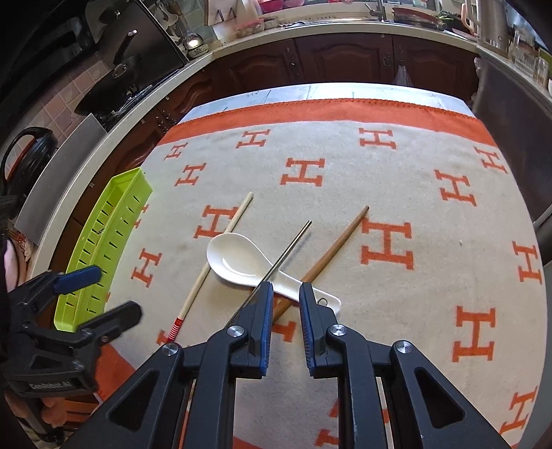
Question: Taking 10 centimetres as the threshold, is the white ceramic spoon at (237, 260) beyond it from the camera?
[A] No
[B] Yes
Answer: B

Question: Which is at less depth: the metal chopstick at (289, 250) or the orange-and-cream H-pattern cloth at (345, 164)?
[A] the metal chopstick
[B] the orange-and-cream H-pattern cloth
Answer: A

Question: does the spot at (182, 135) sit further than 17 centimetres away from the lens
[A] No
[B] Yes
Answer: B

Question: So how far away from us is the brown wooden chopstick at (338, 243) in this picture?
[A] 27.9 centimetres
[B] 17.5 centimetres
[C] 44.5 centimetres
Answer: B

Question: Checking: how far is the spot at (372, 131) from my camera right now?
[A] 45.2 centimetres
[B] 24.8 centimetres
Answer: B

